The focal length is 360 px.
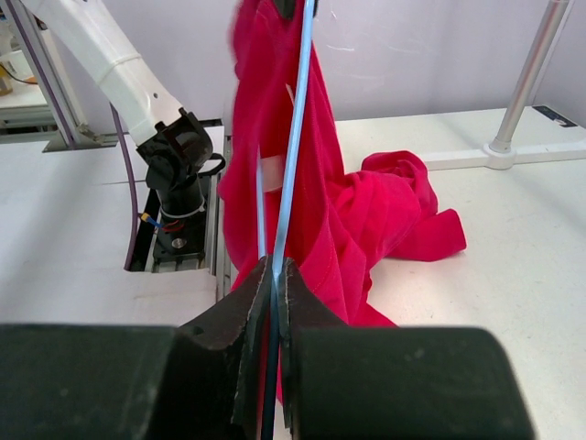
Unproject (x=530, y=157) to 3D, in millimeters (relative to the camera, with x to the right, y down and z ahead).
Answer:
(426, -122, 636)

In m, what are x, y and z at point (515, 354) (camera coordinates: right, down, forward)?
(0.229, 0.133, 0.365)

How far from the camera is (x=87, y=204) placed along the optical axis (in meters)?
0.590

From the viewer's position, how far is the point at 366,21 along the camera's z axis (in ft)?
2.306

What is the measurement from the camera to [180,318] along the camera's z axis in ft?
1.343

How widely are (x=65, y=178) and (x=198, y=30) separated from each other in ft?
1.217

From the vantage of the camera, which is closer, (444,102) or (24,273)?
(24,273)

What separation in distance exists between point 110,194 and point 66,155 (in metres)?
0.201

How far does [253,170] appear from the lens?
19.8 centimetres

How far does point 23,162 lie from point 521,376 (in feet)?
2.884

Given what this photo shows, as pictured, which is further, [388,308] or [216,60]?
[216,60]

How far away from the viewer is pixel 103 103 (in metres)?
0.725

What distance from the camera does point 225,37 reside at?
0.690m

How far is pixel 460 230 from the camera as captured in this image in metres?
0.459

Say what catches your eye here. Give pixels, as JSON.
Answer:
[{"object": "thin light-blue triangular wire hanger", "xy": [296, 120]}]

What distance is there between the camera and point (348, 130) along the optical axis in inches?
29.93

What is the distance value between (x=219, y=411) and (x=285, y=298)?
47 millimetres

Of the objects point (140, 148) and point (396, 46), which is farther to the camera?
point (396, 46)
